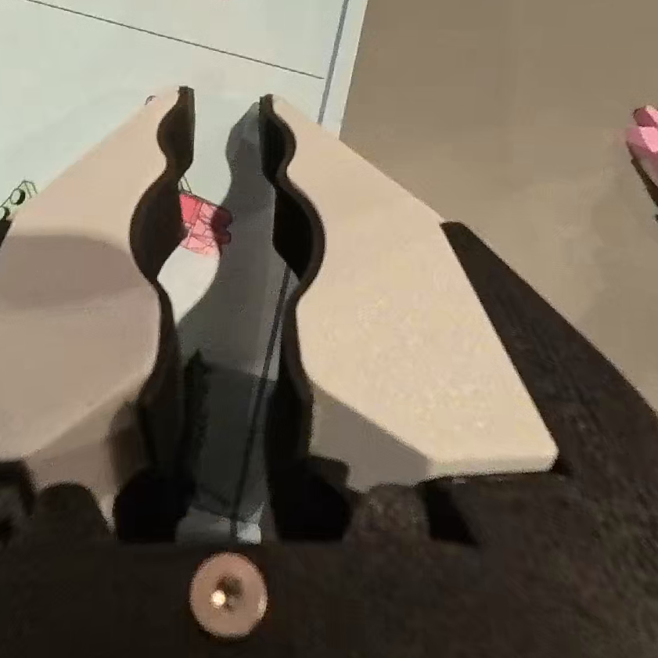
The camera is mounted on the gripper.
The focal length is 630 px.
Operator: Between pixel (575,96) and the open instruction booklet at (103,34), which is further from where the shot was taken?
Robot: Pixel (575,96)
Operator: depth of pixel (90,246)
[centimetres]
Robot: 8.7 cm
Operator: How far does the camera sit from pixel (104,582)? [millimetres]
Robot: 56 mm
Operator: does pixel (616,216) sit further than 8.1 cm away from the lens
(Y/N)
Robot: Y
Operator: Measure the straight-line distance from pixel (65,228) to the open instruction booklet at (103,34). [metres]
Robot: 0.076 m
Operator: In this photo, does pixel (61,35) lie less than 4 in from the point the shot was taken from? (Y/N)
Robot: N
